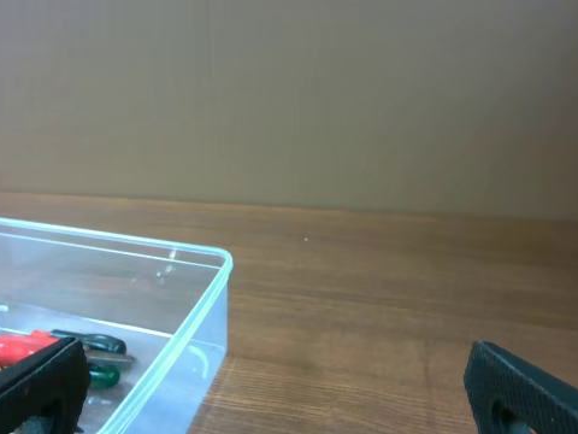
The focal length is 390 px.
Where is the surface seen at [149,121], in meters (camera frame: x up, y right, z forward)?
(0.152, -0.222, 0.613)

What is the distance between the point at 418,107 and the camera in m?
0.546

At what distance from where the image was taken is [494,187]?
1.911ft

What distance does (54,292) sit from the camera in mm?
390

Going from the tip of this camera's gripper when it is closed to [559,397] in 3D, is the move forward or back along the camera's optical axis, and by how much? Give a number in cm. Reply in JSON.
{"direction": "back", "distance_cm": 2.8}

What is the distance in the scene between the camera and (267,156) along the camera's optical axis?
61.1 cm

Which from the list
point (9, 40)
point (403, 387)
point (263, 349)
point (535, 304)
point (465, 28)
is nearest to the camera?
point (403, 387)

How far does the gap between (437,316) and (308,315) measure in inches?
5.18

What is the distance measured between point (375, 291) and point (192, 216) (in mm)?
316

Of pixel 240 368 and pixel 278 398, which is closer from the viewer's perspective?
pixel 278 398

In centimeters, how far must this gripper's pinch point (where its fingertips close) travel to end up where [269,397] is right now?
24.3

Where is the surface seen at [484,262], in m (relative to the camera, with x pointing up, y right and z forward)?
(-0.057, 0.246, 0.497)

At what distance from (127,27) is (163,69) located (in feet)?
0.245

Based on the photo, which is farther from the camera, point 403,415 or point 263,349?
point 263,349

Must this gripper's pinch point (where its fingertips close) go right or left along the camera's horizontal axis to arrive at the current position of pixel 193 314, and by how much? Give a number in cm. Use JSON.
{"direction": "left", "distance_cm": 5.8}

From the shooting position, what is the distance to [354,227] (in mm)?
583

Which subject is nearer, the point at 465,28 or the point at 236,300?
the point at 236,300

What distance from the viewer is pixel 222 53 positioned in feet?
1.806

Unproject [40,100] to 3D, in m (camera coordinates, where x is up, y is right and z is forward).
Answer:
(0.192, -0.410, 0.626)

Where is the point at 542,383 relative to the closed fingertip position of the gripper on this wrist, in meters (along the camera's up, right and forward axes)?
(0.004, 0.049, -0.023)

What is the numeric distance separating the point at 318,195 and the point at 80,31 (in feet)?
1.429

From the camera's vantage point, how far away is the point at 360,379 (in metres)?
0.329

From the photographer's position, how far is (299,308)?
16.31 inches

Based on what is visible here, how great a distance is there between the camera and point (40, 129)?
2.131 ft

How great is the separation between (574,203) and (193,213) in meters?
0.574

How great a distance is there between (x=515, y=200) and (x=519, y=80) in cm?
17.5

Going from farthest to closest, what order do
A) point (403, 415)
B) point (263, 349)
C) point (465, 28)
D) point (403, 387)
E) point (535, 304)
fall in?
1. point (465, 28)
2. point (535, 304)
3. point (263, 349)
4. point (403, 387)
5. point (403, 415)
